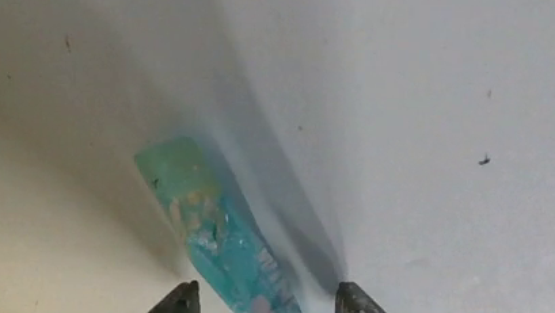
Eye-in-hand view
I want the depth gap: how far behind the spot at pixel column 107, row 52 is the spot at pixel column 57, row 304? ~2.2 cm
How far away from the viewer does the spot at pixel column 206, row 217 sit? ~14.1 cm
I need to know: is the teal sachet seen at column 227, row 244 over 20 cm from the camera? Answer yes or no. No
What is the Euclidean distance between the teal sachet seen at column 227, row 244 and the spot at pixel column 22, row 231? ~5.7 cm
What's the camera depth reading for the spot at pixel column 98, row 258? ~15.3 cm
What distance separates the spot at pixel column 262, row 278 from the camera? ~14.5 cm
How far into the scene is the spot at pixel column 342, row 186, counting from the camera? ~14.0 cm
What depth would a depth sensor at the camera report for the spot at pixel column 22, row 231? ~15.3 cm
